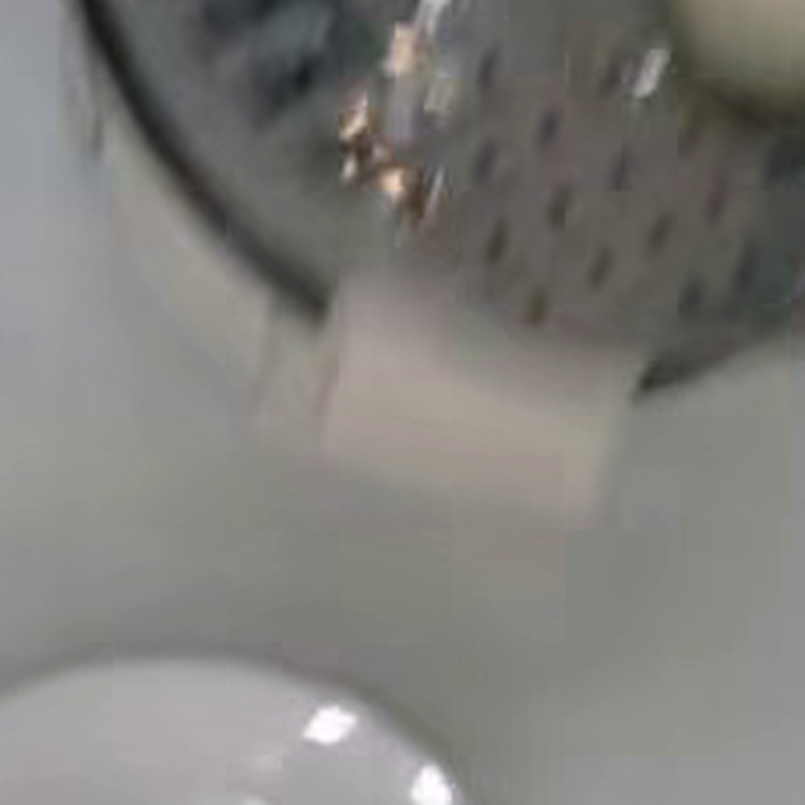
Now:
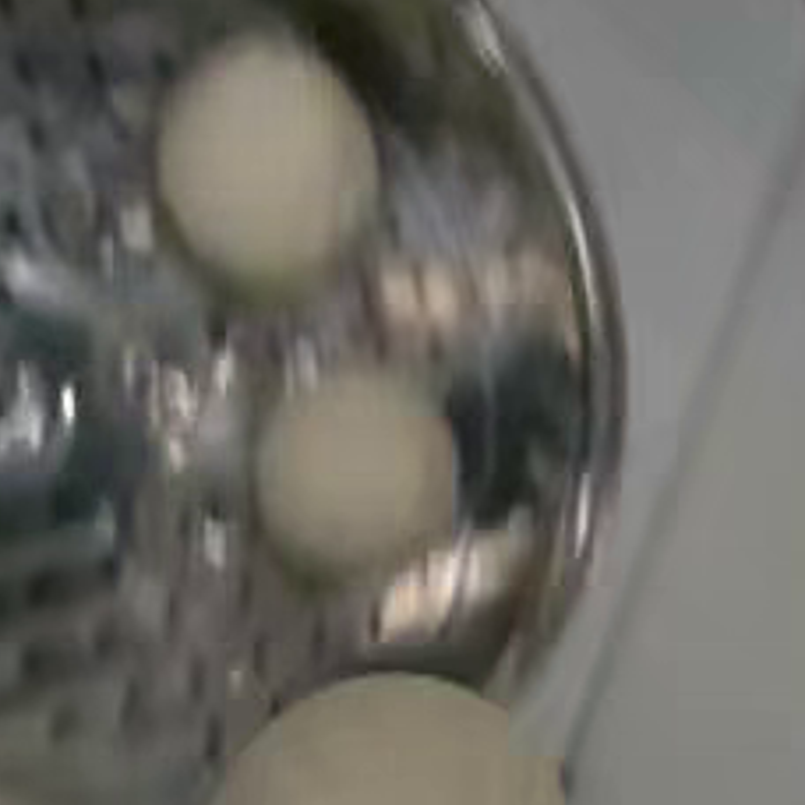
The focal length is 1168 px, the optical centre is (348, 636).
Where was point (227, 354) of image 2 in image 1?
out of view
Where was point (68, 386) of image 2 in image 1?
out of view
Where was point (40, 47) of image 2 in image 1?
out of view
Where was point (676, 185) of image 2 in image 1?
out of view
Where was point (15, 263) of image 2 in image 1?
out of view
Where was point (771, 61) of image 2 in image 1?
out of view
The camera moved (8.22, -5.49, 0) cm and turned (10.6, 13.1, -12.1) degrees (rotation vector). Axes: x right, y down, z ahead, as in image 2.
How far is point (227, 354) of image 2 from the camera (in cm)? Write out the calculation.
Same point in image 1: out of view, so can't triangulate
Estimated depth ≈ 41.0 cm
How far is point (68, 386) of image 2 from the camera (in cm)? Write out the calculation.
Same point in image 1: out of view, so can't triangulate
Estimated depth ≈ 38.1 cm
